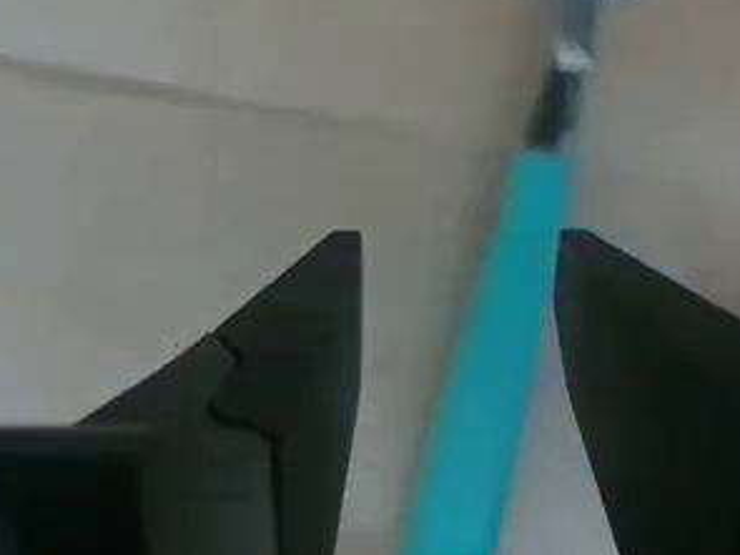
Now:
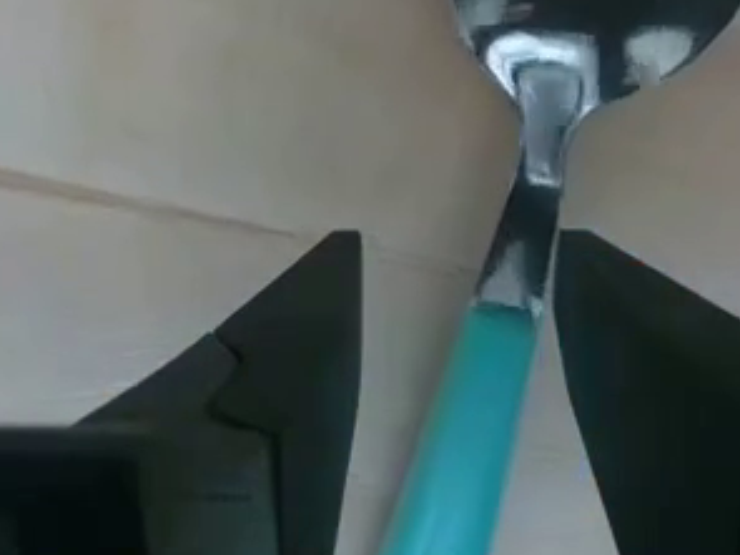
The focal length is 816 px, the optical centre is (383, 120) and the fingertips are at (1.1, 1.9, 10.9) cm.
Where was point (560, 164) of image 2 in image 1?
[588, 44]
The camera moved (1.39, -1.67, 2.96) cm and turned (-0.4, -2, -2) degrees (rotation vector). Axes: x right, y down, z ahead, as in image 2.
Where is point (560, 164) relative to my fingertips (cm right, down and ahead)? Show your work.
Same point in image 1: (588, 44)
Lens distortion: small
Corrected for the turn = (588, 44) rotated by (0.4, 2, 2) degrees = (621, 45)
Parallax in y = 45 - 164 = -119 px
Pixels from centre = 45 - 120 = -75 px
Depth = (focal length * move down - pixels from centre * move ahead) / parallax = (816 * (-1.67) - (-75) * 2.96) / (-119) = (-1362.72 - (-222)) / (-119) = -1140.72 / (-119) = 9.6 cm
Right of the camera = (x - centre x) * depth / focal length = (560 - 383) * 9.6 / 816 = 2.1 cm
Down from the camera = (y - centre y) * depth / focal length = (164 - 120) * 9.6 / 816 = 0.5 cm
From the fingertips = (right, down, depth) - fingertips = (2.1, 0.5, 9.6) - (1.1, 1.9, 10.9) = (1.0, -1.4, -1.3) cm
Between the fingers? maybe
